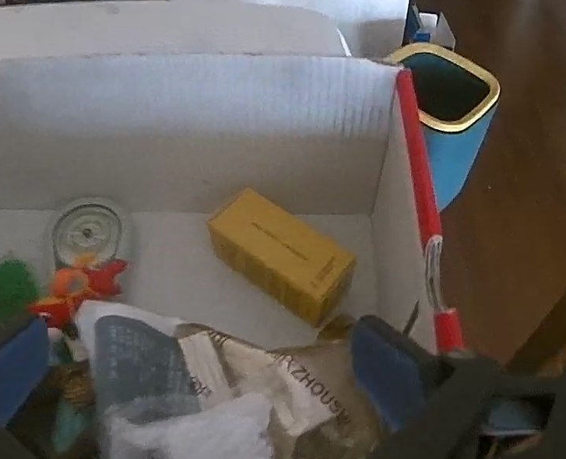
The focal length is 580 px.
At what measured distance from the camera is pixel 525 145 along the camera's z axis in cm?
142.2

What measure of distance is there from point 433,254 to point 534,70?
167.0 cm

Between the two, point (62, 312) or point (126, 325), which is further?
point (62, 312)

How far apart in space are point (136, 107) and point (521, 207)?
1.208 metres

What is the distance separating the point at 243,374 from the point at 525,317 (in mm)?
1052

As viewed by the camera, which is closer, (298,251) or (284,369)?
(284,369)

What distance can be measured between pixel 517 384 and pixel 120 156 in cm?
24.9

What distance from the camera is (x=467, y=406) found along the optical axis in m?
0.081

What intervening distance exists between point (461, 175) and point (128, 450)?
1.110 meters

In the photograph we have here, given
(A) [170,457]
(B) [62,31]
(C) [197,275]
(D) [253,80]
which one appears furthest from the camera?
(B) [62,31]

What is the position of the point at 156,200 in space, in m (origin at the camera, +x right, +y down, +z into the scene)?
(-0.071, -0.016, 0.321)

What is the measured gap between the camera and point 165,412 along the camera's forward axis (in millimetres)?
201

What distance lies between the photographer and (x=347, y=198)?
317mm

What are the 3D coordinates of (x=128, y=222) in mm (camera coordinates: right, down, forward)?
(-83, -3, 306)

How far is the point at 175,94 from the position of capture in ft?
0.861

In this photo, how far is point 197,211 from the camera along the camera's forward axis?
32.9 cm

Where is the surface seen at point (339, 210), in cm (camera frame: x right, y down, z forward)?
(3.2, -1.0, 32.5)

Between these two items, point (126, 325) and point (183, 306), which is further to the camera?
point (183, 306)

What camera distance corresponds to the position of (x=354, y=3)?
123.4 cm

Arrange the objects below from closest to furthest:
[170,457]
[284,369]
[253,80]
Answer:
1. [170,457]
2. [284,369]
3. [253,80]

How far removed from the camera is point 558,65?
5.399 feet

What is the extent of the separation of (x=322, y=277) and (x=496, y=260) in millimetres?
1041

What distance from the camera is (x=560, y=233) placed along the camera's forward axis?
1254mm
